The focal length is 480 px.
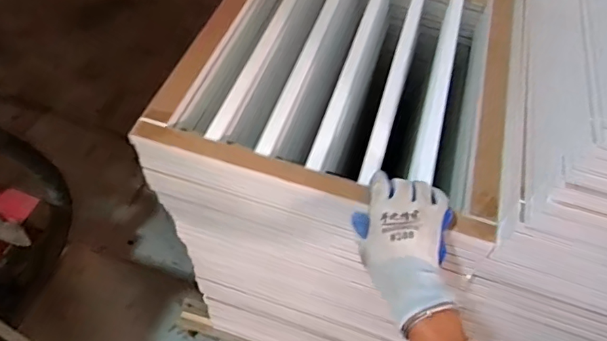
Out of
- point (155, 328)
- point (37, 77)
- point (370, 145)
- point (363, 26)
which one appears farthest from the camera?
point (37, 77)

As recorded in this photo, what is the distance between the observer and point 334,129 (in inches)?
25.78

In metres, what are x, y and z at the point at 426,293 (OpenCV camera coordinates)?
(0.122, 0.121, 0.475)

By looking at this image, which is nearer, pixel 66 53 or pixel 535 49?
pixel 535 49

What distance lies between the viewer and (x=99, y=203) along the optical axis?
1684mm

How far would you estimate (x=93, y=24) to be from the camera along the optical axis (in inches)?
94.61

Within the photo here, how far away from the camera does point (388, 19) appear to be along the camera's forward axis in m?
1.010

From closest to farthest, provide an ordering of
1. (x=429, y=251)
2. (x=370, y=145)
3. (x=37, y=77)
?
(x=429, y=251)
(x=370, y=145)
(x=37, y=77)

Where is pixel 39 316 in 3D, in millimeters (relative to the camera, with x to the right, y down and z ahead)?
(-805, 446, 1556)

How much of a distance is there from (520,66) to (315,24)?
0.326 meters

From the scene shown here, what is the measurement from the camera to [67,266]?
161.6 cm

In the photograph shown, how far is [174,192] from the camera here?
710 mm

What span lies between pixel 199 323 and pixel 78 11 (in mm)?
1751

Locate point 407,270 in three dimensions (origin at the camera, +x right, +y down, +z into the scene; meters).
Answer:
(0.105, 0.100, 0.484)

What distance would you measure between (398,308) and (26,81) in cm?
241.4

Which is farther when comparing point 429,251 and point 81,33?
point 81,33

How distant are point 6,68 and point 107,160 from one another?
104.6cm

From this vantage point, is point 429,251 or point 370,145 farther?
point 370,145

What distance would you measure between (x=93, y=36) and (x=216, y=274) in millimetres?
1794

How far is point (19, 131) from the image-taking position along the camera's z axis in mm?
1840

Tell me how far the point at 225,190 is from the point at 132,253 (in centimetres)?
104.8

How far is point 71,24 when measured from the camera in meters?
2.397

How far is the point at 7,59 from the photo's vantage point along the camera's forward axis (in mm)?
2335
